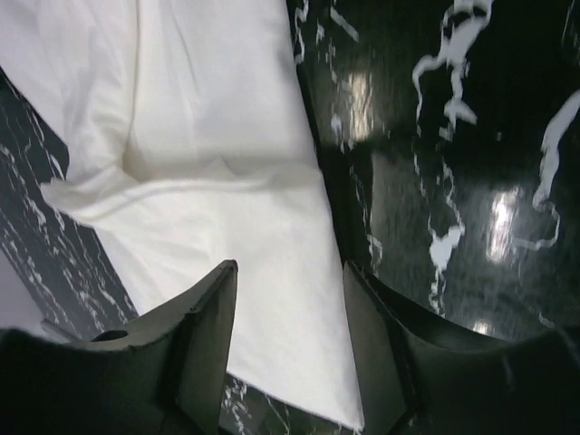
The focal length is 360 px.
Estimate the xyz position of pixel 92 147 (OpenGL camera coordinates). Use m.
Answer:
(-0.145, 0.053, -0.254)

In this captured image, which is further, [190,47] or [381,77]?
[190,47]

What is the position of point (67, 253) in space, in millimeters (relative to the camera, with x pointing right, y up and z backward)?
(-297, -42, -462)

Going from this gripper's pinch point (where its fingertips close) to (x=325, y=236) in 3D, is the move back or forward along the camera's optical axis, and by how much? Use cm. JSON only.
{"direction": "forward", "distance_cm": 4.1}

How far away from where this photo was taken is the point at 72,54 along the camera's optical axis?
0.773 feet

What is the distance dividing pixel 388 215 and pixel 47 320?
79.5 centimetres

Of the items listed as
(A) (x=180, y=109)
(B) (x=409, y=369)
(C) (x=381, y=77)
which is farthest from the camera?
(A) (x=180, y=109)

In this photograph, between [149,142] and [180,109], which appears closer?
[180,109]

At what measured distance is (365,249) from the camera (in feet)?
0.68

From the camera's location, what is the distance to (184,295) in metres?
0.10

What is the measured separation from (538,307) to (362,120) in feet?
0.41

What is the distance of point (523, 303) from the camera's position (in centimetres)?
17.4

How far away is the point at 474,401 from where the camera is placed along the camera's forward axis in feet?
0.17

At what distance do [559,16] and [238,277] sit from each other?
8.39 inches

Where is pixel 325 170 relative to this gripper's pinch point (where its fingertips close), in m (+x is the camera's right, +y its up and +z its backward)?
(0.019, 0.047, -0.046)

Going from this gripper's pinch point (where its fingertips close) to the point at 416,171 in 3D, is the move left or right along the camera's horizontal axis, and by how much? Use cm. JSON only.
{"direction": "right", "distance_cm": 6.1}

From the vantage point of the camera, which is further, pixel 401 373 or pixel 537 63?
pixel 537 63

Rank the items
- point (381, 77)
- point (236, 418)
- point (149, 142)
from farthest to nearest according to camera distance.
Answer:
point (236, 418)
point (149, 142)
point (381, 77)

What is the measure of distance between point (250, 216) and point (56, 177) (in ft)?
0.92

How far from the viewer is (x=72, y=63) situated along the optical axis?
23.9 centimetres

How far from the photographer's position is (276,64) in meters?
0.17

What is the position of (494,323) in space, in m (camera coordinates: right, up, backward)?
(0.107, -0.055, -0.188)

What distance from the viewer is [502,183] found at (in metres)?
0.15

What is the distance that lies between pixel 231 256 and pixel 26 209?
37.8 centimetres

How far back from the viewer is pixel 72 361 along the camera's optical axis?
0.04 metres

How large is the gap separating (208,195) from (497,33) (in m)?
0.16

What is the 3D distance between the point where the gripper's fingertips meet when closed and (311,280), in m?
0.07
